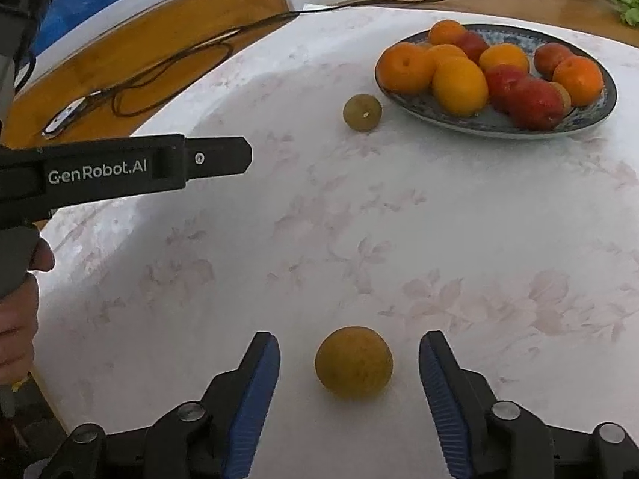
foreground pick, the dull orange fruit at x=353, y=361 vs the blue patterned plate:
the dull orange fruit
measured distance the blue patterned plate at x=599, y=109 to the dull orange fruit at x=353, y=361:
8 in
width (the small yellow-green fruit at x=361, y=112):
1 in
the dull orange fruit at x=353, y=361 real width:
1 in
